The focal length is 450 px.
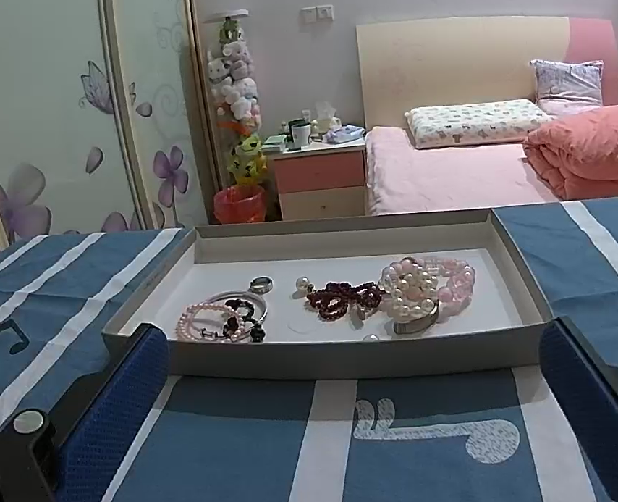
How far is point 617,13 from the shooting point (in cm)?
182.9

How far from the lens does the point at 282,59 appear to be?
224.0 cm

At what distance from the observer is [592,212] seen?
45.6 centimetres

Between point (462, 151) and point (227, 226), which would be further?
point (462, 151)

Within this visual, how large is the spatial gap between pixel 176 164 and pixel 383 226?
5.877 feet

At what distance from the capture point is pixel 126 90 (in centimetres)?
154.5

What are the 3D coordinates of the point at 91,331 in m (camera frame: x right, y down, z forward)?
(-0.206, 0.080, 0.384)

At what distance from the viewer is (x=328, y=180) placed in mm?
2126

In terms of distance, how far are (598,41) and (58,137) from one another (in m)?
2.58

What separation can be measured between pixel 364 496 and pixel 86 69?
159.1 cm

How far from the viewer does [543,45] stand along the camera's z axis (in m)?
1.94

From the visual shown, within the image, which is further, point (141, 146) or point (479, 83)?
point (479, 83)

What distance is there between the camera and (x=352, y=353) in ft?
0.91

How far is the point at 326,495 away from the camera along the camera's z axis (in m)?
0.21

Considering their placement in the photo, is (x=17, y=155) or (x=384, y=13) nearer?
(x=17, y=155)

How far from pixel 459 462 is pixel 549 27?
242.5cm

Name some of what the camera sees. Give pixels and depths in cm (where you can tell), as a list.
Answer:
- bed (502, 152): 167.3 cm
- dark red bead string (341, 296)
- nightstand (320, 175): 212.3 cm
- pearl cluster bracelet (418, 287)
- ring (260, 285)
- pink bead bracelet (200, 321)

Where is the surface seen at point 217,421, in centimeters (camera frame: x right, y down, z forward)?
(-6.1, 11.2, 27.4)
